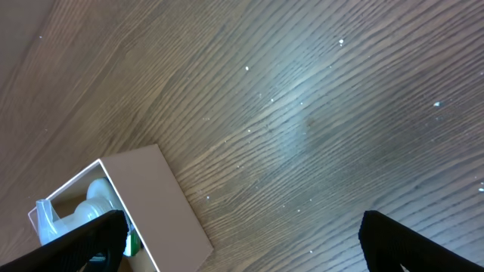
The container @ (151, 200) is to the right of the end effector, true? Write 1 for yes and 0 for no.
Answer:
0
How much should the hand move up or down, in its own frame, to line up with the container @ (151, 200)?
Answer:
down: 14.2 cm
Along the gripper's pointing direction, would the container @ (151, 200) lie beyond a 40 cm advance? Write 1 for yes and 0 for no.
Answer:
0
